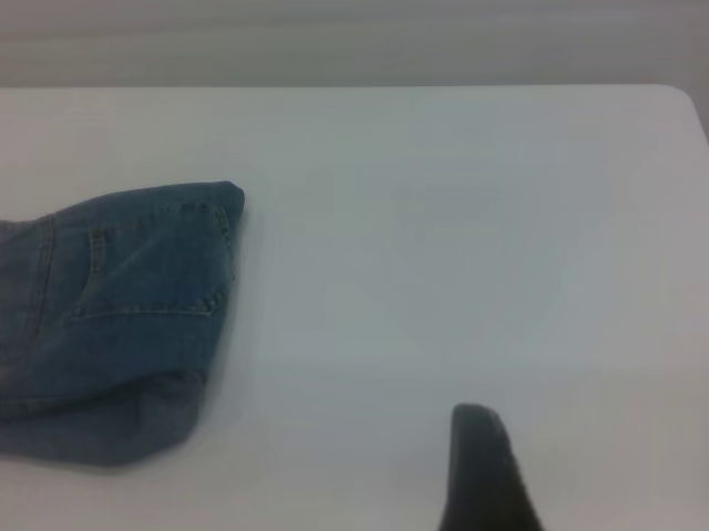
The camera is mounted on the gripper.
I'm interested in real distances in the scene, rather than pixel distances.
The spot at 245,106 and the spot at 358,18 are 14.3 cm apart.
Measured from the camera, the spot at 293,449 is 42.4 cm away.
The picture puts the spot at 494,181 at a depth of 56.3 cm.
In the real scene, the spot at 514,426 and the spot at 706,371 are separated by 13.4 cm, point to point.
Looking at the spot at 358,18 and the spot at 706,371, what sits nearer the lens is the spot at 706,371.
